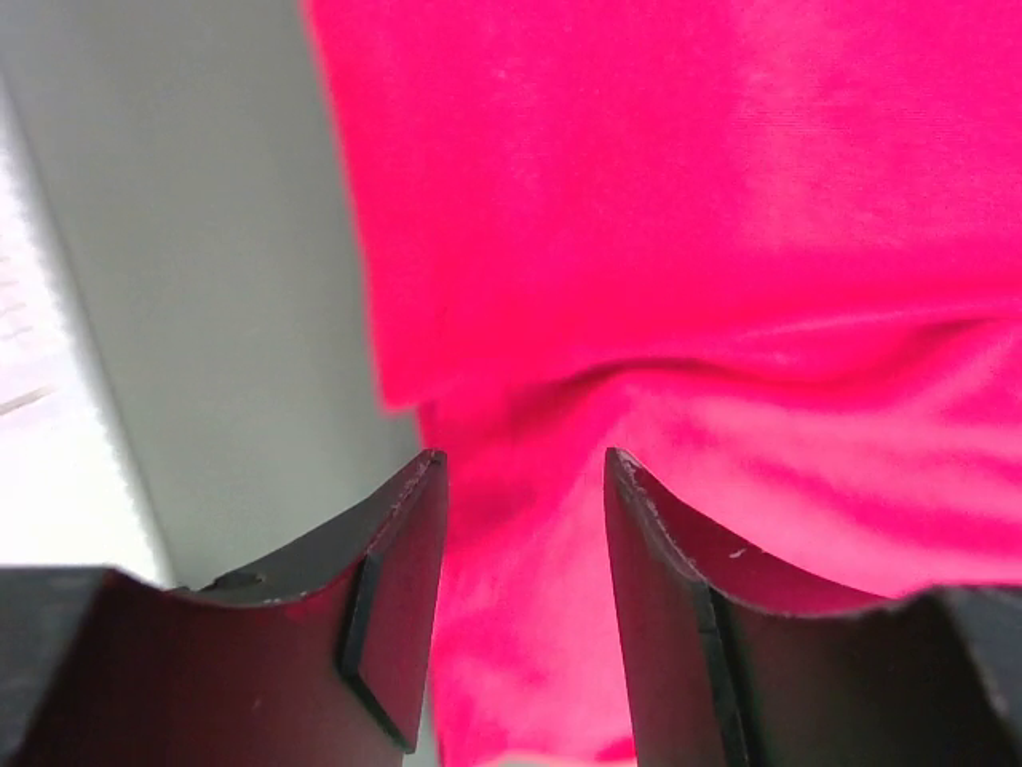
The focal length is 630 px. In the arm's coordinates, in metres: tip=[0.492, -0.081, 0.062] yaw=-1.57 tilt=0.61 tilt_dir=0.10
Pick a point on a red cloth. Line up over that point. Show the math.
Red cloth: pixel (708, 238)
Where the gripper would land: (533, 417)
Error right in the image: about 0.047 m
Error up in the image: about 0.051 m
Image right, in the arm's axes = (cos(yaw), sin(yaw)) = (cos(-1.57), sin(-1.57)) = (0.001, -1.000)
Image up, in the arm's axes = (-sin(yaw), cos(yaw)) = (1.000, 0.001)
Move = error right * image right + error up * image up = 0.047 * (0.001, -1.000) + 0.051 * (1.000, 0.001) = (0.051, -0.047) m
Target = tip + move = (0.492, -0.081) + (0.051, -0.047) = (0.543, -0.128) m
Length of the move = sqrt(0.051^2 + (-0.047)^2) = 0.069 m
Lined up before the move (within 0.02 m)? 0.069 >= 0.02, so no
